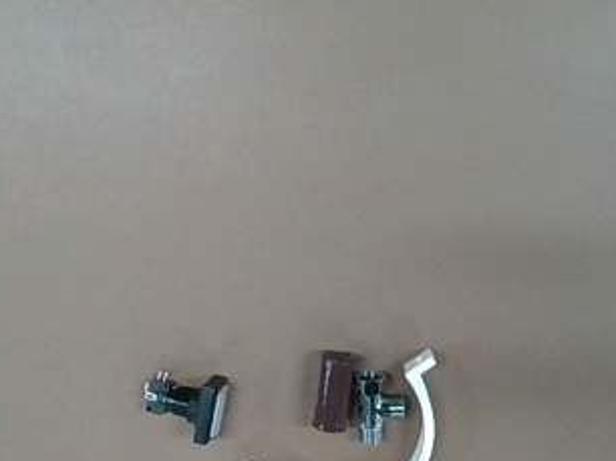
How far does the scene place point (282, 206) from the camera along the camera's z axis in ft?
2.012

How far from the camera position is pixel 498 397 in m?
0.633

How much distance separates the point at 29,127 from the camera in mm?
605

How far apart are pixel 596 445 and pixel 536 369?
0.086 meters

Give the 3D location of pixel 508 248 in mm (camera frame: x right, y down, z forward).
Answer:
(156, 15, 618)

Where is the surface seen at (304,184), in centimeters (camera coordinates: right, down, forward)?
(-0.3, -3.5, 61.1)

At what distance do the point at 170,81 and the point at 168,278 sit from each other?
15.2 cm

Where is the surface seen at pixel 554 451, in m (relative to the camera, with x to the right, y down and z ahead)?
(0.204, 0.184, 0.639)

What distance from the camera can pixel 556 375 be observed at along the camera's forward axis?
0.631 meters

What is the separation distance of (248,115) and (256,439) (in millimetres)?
263

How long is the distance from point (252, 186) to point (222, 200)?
2.6cm

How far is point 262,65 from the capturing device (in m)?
0.601

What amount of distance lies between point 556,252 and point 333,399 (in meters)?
0.209

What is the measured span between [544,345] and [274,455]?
23.8 cm

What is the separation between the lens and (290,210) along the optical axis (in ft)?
2.014

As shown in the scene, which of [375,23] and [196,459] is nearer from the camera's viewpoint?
[375,23]

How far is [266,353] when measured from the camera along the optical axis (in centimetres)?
62.8

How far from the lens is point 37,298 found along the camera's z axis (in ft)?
2.041

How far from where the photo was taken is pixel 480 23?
1.960 ft
